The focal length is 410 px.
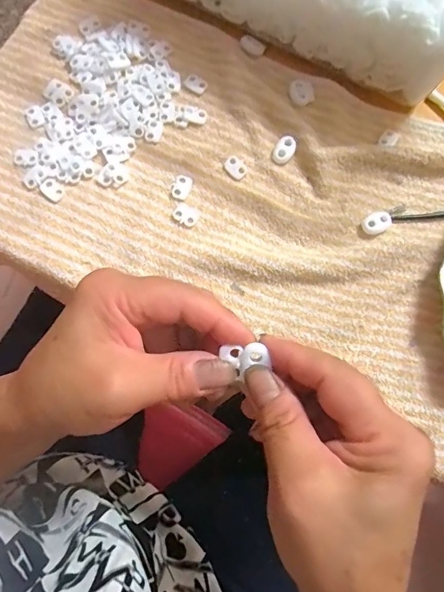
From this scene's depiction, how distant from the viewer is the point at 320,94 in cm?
33.6

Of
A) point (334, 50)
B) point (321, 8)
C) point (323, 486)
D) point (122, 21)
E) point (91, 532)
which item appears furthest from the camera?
point (122, 21)

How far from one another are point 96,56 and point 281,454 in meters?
0.34

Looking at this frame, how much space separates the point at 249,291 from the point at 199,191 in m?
0.09

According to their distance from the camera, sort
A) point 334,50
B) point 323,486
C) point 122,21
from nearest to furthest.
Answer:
point 323,486 → point 334,50 → point 122,21

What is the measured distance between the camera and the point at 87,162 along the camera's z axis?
31.8 cm

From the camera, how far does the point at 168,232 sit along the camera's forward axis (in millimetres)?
313

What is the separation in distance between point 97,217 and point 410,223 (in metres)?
0.24

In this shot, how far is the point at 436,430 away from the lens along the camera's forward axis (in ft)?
0.93

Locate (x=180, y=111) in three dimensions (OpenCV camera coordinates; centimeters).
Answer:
(-3.4, -14.9, 33.1)

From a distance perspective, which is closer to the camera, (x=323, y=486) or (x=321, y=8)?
(x=323, y=486)

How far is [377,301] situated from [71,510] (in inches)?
10.04

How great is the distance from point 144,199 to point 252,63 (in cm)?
14.9

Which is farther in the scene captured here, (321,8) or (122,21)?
(122,21)

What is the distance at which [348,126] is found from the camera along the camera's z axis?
33.3 cm

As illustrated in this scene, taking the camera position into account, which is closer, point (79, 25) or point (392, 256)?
point (392, 256)

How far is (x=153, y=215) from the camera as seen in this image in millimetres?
316

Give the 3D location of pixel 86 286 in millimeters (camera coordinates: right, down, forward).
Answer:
(-63, -5, 189)

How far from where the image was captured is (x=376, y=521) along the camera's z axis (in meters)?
0.15

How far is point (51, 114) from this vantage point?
330mm

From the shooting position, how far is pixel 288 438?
16.8 cm

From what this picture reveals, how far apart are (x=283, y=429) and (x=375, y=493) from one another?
41 millimetres

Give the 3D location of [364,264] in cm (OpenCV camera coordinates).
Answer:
(10.5, -2.3, 30.1)
